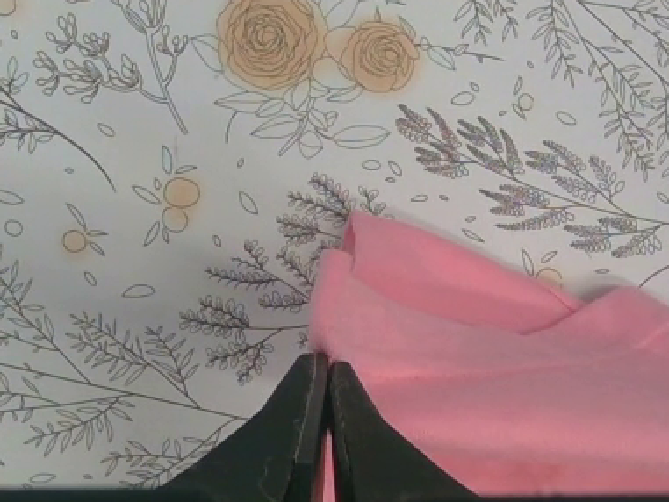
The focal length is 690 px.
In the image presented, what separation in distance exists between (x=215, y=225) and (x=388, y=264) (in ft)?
0.213

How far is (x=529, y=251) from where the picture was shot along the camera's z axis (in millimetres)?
256

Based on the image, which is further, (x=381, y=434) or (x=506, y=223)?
(x=506, y=223)

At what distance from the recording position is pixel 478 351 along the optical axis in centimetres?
23.1

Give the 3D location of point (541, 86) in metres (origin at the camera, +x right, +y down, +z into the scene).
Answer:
(0.077, -0.061, 0.260)

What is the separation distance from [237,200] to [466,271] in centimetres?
8.6

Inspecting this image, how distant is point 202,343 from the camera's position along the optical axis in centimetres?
24.9

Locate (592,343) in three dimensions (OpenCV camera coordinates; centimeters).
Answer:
(9.1, 3.3, 24.1)

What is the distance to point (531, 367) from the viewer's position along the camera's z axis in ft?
0.762

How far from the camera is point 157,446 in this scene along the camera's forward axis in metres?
0.246

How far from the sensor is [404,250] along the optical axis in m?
0.240

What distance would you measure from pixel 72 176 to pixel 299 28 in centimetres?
9.8

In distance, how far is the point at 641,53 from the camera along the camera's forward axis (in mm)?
262

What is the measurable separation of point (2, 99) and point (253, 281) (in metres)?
0.112

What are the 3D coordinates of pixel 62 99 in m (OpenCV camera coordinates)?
(-0.098, -0.055, 0.251)

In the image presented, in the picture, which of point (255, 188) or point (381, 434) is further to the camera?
point (255, 188)

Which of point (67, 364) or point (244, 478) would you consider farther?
point (67, 364)

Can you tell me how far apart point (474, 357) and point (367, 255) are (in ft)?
0.164

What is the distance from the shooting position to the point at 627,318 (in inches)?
9.67

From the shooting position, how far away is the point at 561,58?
0.856 ft

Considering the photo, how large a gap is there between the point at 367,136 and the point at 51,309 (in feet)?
0.429
